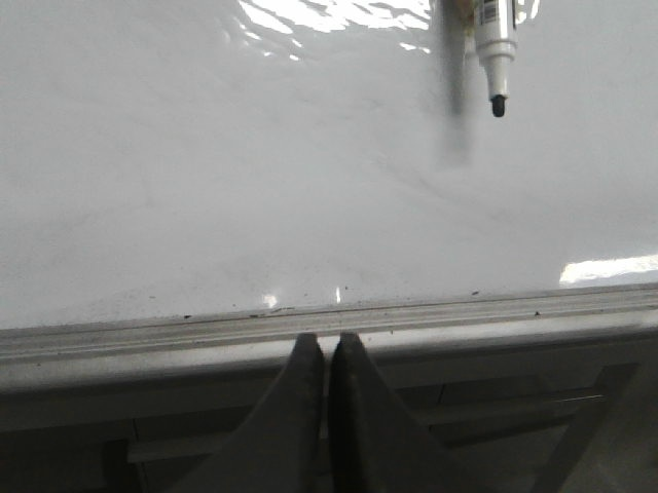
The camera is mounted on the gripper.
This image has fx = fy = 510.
<question>Which half of the photo, left or right, would you crop off to get rid of the marker at (x=496, y=46)?</question>
<answer>Right.</answer>
<question>Suppose the planner flips the frame vertically. Which side, right or left, holds the marker at (x=496, y=46)?</question>
<answer>Right.</answer>
